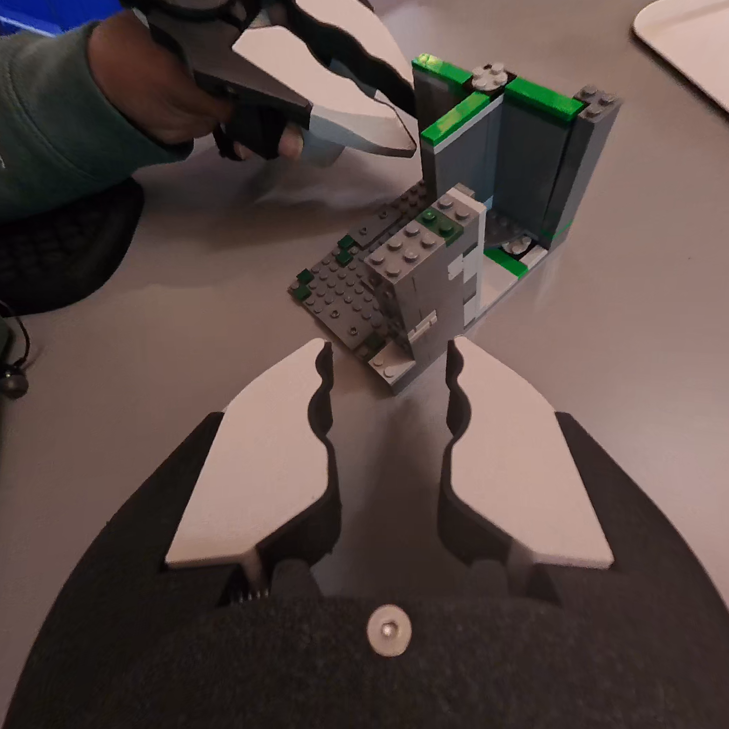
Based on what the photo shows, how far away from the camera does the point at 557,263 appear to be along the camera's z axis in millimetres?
196

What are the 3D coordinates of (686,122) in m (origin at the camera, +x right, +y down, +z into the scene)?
(0.195, -0.145, 0.213)

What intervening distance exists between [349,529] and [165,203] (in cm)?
27.5

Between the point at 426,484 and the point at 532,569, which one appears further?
the point at 426,484

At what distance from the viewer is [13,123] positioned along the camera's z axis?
235 mm

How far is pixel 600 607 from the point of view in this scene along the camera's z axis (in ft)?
0.173

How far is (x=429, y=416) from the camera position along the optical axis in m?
0.179

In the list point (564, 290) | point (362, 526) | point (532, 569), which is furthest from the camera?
point (564, 290)

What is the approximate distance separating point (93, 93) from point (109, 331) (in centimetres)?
13.4

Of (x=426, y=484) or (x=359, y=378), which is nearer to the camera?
(x=426, y=484)

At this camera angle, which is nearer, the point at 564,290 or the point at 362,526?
the point at 362,526

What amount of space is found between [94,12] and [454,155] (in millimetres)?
383

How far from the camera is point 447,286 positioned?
14.7 cm

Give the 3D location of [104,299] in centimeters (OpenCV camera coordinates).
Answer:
(-17.4, -4.3, 26.8)

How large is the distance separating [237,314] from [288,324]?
36 mm

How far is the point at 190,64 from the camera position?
0.170 meters

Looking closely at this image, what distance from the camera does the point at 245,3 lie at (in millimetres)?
183

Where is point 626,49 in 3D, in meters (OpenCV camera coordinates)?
(0.184, -0.218, 0.251)

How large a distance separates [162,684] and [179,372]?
201 millimetres

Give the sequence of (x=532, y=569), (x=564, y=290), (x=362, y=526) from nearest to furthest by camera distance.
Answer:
(x=532, y=569) → (x=362, y=526) → (x=564, y=290)

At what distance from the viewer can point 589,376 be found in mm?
168

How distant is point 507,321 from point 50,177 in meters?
0.300

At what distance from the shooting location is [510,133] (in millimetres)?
164
